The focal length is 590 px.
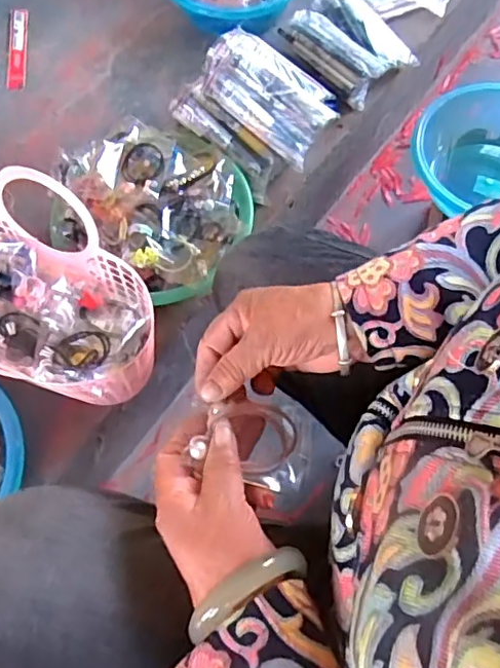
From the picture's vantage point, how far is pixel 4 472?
612 millimetres

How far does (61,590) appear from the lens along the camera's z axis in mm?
369

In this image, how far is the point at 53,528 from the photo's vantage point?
398 mm

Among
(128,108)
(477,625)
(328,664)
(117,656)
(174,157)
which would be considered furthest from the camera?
(128,108)

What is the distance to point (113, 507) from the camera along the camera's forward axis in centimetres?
43.4

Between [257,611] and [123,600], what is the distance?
0.090 metres

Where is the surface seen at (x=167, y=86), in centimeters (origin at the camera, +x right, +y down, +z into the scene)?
(-12.5, -38.1, 86.4)

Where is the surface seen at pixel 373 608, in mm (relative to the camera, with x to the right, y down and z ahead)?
(49, 106, 241)

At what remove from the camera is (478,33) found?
1150 mm

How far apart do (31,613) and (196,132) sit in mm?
577

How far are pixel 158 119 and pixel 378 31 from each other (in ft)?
1.209

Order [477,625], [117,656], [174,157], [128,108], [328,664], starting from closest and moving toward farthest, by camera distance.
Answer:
[477,625] → [328,664] → [117,656] → [174,157] → [128,108]

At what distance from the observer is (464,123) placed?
97.2cm

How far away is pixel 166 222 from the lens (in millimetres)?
687

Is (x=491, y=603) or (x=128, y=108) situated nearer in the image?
(x=491, y=603)

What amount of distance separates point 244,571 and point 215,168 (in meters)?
0.510

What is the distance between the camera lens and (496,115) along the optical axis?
97.5 cm

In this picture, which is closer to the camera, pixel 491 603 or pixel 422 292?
pixel 491 603

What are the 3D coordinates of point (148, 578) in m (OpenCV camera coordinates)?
(-0.063, 0.150, 0.387)

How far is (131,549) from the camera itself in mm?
404

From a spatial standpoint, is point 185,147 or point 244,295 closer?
point 244,295

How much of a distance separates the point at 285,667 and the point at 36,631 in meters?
0.149

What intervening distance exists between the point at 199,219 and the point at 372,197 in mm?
425
